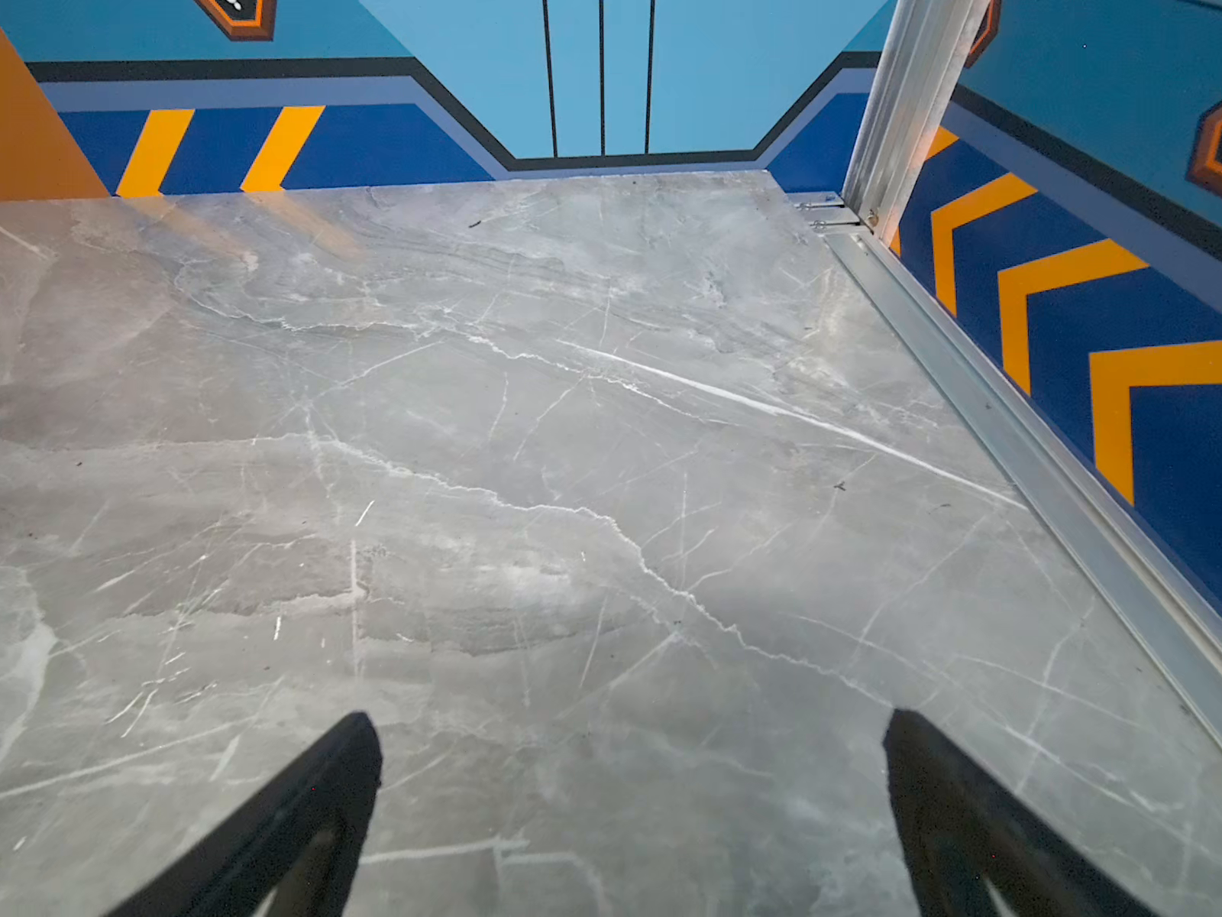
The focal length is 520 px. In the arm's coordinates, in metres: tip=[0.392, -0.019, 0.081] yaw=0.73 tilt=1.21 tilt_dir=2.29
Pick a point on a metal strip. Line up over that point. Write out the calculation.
Metal strip: pixel (1138, 578)
Spot straight below the gripper: (619, 815)
Error right in the image ≈ 0.212 m
Error up in the image ≈ 0.075 m
Image right, in the arm's axes = (cos(yaw), sin(yaw)) = (cos(0.73), sin(0.73)) = (0.745, 0.667)
Image up, in the arm's axes = (-sin(yaw), cos(yaw)) = (-0.667, 0.745)
Move = error right × image right + error up × image up = 0.212 × (0.745, 0.667) + 0.075 × (-0.667, 0.745) = (0.108, 0.197) m
Goal = tip + move = (0.392, -0.019) + (0.108, 0.197) = (0.500, 0.178) m
Distance to move = √(0.108² + 0.197²) = 0.225 m
Lined up already (within 0.02 m)? 0.225 ≥ 0.02, so no
